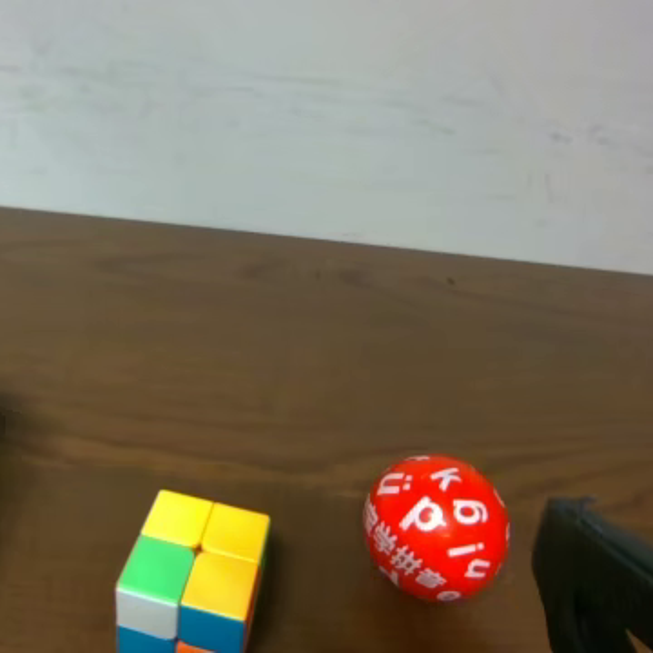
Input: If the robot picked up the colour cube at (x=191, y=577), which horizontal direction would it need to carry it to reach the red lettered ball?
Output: Right
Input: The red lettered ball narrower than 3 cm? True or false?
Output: False
